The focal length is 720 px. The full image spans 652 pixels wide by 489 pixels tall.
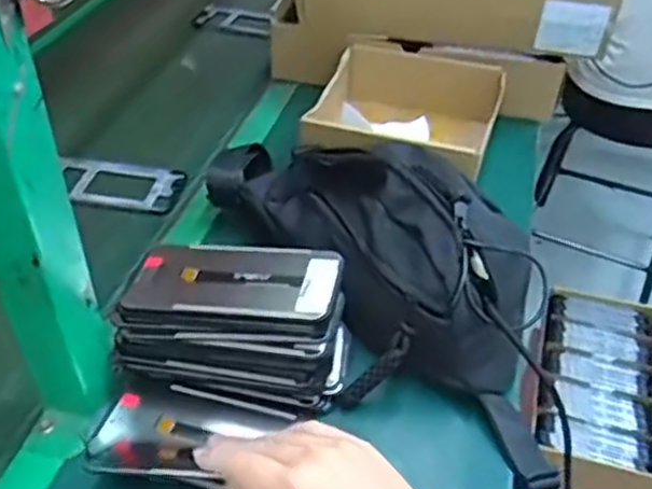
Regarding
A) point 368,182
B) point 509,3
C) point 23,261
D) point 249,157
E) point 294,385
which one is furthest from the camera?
point 509,3

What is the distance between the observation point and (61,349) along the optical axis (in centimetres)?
48.4

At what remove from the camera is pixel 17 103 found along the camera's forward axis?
0.381 m

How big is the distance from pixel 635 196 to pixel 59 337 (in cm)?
181.2

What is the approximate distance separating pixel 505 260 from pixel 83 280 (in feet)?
1.030

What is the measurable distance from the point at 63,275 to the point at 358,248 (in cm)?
23.1

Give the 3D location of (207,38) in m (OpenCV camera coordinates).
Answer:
(-0.184, -0.320, 1.131)

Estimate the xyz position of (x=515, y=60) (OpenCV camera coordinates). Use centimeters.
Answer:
(22.1, -21.4, 85.2)

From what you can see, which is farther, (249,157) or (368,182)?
(249,157)

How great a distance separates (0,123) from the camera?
373 mm

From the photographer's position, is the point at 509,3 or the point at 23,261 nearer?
the point at 23,261

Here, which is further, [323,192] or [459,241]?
[323,192]

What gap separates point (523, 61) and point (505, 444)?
0.496 m

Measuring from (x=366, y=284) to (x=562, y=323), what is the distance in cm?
77.3

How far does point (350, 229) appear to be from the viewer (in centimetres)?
60.3

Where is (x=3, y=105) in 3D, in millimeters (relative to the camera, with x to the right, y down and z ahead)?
(-165, -71, 371)

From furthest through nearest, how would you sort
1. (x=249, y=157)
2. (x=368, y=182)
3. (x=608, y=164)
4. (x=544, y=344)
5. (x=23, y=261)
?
(x=608, y=164) → (x=544, y=344) → (x=249, y=157) → (x=368, y=182) → (x=23, y=261)

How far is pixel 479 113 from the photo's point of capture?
2.738 feet

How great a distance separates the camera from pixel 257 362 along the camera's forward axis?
52.7cm

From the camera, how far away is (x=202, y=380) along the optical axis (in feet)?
1.783

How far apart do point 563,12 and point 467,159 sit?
23.9 cm

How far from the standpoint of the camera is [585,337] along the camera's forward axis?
120.6cm

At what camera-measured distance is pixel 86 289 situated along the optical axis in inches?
19.50
